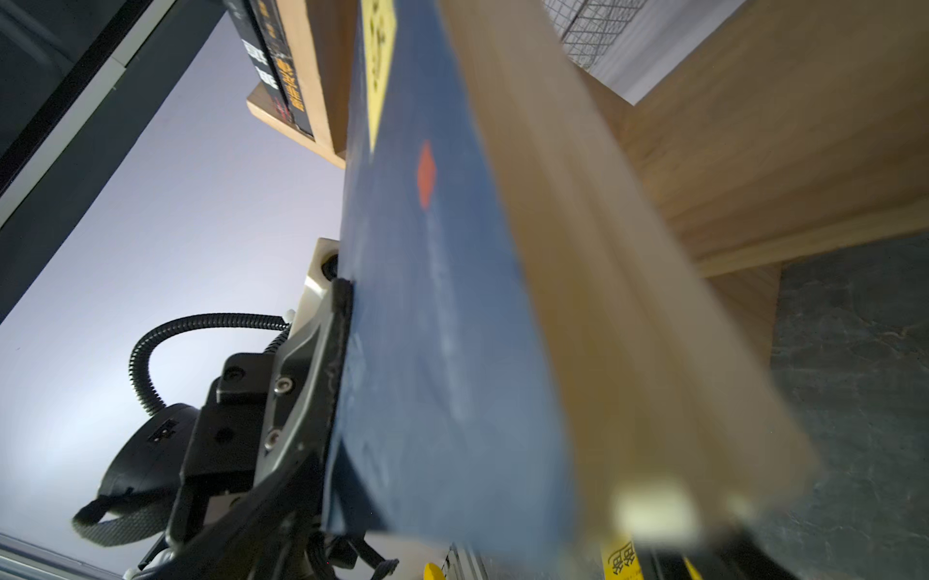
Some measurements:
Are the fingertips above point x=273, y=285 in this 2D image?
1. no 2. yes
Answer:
1
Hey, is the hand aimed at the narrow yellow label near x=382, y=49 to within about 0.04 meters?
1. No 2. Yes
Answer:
1
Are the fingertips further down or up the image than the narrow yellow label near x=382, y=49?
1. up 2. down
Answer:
2
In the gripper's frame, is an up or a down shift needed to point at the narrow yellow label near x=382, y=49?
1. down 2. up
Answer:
2
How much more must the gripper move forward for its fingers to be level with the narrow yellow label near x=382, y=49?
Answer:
22 millimeters
